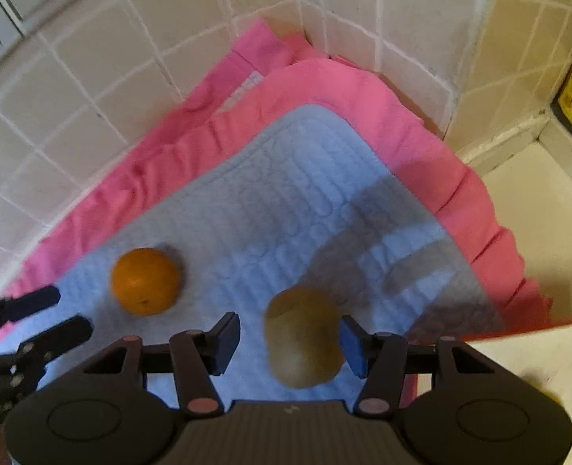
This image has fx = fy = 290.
Could you tell me how far apart the orange at pixel (146, 280) and the brown-green kiwi at pixel (302, 337) really are?
=> 0.119m
Could you tell me how far apart pixel (240, 15) and pixel (349, 280) really are?
=> 0.251m
Could you tell me how far apart pixel (312, 310) and pixel (476, 90) really are?
=> 0.178m
Could you tell me how far apart pixel (375, 215) and pixel (347, 390) really are?
=> 0.131m
how far away is the brown-green kiwi at pixel (302, 337) from the camera in this shot
=> 0.161m from the camera.
Guess how far pixel (282, 53) is from the lens.
=> 0.234m or so.
Camera distance of the orange at pixel (146, 280)?
=> Its depth is about 0.193m.
